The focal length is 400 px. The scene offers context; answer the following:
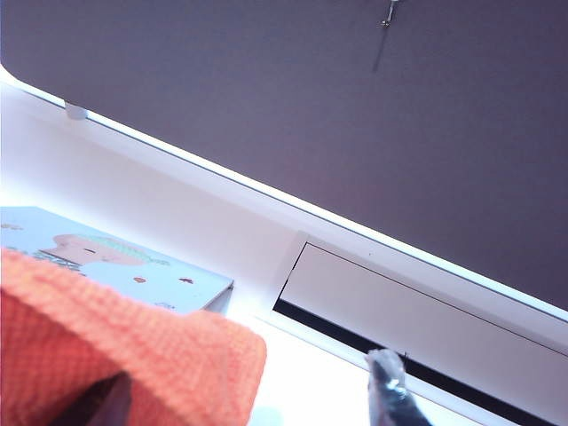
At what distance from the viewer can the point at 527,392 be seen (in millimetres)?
347

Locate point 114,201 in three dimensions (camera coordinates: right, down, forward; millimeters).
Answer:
(-175, -11, 406)

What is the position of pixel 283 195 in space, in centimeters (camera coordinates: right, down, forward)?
(-0.6, -1.8, 45.1)

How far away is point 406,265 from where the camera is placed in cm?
42.4

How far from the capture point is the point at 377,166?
0.374 meters

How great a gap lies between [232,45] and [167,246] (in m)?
0.191

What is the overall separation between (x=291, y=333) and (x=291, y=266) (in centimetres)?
7.1

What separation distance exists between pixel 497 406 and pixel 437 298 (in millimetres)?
104

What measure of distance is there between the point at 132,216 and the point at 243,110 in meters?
0.150

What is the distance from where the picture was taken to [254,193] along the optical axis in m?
0.457

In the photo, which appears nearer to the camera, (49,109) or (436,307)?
(436,307)

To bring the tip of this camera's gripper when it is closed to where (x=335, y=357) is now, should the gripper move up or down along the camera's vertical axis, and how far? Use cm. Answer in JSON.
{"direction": "down", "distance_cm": 8.3}

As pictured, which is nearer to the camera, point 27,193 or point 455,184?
point 455,184

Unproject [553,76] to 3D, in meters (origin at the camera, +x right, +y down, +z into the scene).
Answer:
(0.183, -0.093, 0.280)

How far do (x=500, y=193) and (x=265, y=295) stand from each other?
0.729ft

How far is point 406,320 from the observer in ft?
1.229

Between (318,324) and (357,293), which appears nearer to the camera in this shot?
(318,324)

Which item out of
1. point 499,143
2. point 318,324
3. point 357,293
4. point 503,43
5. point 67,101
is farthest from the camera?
point 67,101

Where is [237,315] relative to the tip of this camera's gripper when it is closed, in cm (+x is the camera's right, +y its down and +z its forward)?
(-3.5, 5.1, 24.6)

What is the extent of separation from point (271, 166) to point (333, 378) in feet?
0.696

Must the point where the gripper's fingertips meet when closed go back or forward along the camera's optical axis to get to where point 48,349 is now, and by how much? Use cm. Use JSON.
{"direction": "back", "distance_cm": 1.9}

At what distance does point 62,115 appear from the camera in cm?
48.3

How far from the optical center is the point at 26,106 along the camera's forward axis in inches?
18.98

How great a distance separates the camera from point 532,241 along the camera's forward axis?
365 millimetres

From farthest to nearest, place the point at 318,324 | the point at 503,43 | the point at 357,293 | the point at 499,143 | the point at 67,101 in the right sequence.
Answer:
1. the point at 67,101
2. the point at 357,293
3. the point at 318,324
4. the point at 499,143
5. the point at 503,43

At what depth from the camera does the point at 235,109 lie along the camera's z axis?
392mm

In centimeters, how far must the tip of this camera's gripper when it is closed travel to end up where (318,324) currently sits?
26.6
